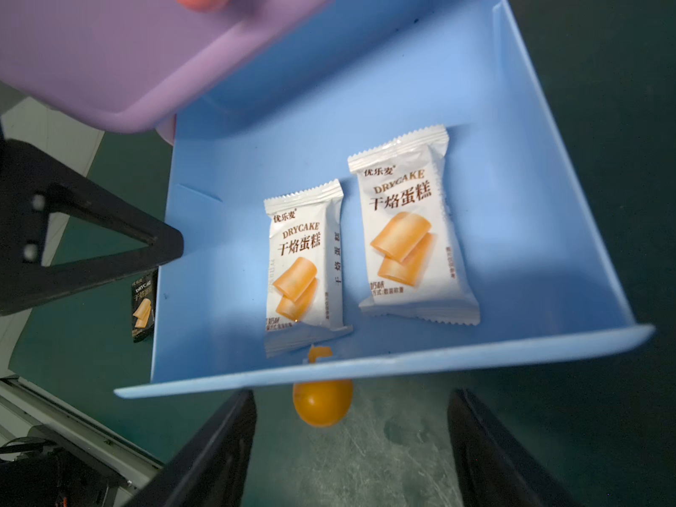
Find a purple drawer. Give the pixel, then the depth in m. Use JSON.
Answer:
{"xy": [105, 66], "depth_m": 0.120}

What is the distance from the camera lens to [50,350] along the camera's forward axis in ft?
1.35

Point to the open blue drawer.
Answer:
(545,227)

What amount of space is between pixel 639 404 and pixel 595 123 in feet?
0.56

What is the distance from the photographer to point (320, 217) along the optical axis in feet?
0.56

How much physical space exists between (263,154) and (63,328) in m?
0.43

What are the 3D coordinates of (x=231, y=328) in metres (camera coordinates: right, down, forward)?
(-0.070, 0.046, 0.187)

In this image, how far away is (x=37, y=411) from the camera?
38.4 cm

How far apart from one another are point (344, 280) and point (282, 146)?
108 mm

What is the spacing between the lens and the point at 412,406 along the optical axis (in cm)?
19.9

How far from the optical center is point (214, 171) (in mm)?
208

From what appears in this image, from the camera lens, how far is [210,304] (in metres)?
0.18

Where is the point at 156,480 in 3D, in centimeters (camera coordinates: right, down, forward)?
(-3.9, 4.6, 6.2)

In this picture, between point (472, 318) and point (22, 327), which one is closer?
point (472, 318)

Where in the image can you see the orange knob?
(322,404)

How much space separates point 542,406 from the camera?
171 millimetres

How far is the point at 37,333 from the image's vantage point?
1.450ft

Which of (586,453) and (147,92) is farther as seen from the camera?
(586,453)

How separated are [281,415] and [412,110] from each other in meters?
0.24

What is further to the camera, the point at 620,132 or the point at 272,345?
the point at 620,132
